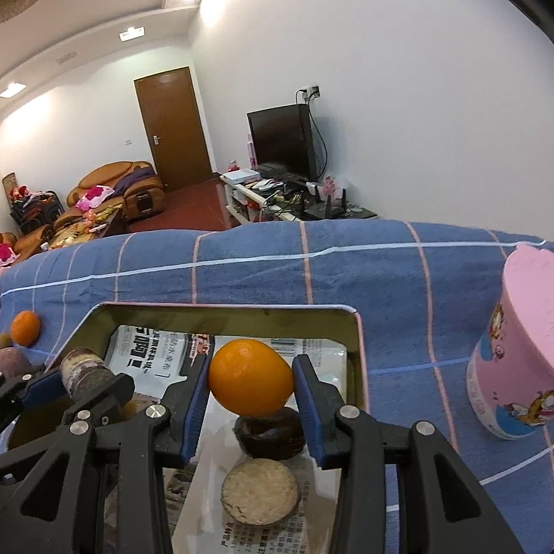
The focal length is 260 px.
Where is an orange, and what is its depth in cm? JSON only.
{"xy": [250, 379], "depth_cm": 10.3}
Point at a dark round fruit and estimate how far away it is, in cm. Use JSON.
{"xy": [273, 437], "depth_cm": 10.8}
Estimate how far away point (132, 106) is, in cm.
298.1
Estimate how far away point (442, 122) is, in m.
0.56
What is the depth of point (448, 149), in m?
0.60
